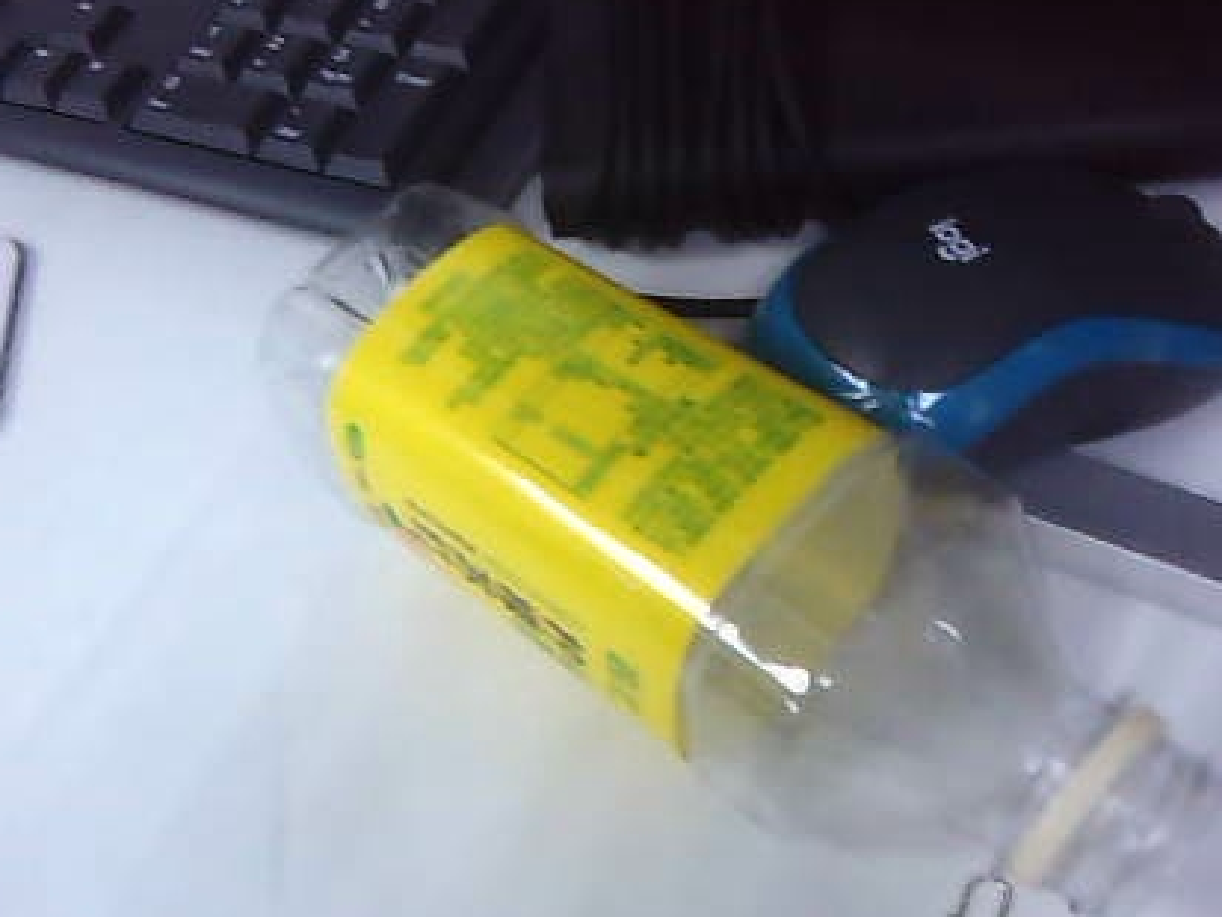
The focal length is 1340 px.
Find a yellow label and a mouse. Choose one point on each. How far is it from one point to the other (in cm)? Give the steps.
Yellow label: pixel (587, 457), depth ≈ 21.5 cm
Mouse: pixel (1034, 309), depth ≈ 23.0 cm
Gap in the image plane ≈ 8.2 cm
Depth gap = 23.0 - 21.5 = 1.5 cm
Distance = √(gap in the image plane² + depth gap²) = √(8.2² + 1.5²) = 8.3 cm
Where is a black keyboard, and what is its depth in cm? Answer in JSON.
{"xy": [279, 51], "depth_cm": 32.8}
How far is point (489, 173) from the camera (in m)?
0.32
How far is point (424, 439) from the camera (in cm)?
23.0
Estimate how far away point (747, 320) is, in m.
0.28
